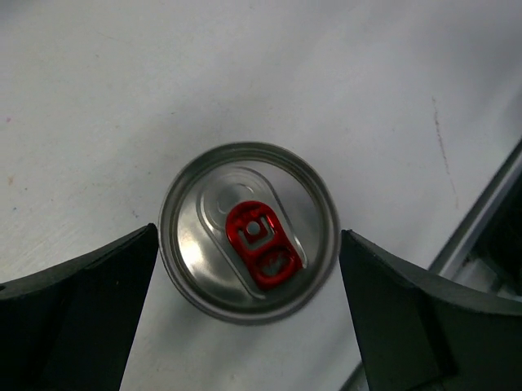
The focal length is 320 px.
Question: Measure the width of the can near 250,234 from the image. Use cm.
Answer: Probably around 5.2 cm.

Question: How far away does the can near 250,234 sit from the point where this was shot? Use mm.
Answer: I'd estimate 89 mm.

